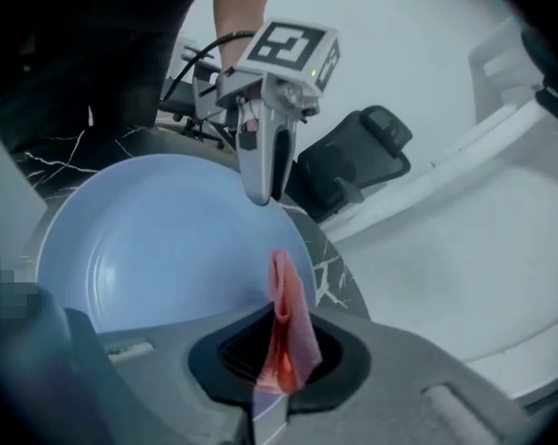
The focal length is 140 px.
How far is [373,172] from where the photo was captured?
2.212ft

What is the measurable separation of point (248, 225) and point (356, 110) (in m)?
1.007

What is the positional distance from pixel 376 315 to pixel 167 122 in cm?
173.5

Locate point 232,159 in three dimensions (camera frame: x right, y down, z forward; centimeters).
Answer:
(-8.0, -11.0, 23.4)

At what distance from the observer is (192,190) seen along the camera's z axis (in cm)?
14.7

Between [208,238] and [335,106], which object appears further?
[335,106]

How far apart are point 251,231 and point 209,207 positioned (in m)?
0.056

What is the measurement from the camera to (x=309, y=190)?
0.910 meters

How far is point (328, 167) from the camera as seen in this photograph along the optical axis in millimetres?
832

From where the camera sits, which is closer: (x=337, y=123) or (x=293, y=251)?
(x=293, y=251)

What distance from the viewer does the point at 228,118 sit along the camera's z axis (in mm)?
140

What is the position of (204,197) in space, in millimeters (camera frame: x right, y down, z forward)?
(-85, -29, 153)

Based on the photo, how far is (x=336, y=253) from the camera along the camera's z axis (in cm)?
28.1

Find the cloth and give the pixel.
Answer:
(291, 319)

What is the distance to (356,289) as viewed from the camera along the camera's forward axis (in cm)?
26.5

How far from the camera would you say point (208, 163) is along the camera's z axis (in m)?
0.147

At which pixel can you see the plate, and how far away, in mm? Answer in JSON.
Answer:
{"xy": [159, 252], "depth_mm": 107}

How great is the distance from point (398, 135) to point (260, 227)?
878 mm

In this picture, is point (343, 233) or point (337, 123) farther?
point (337, 123)
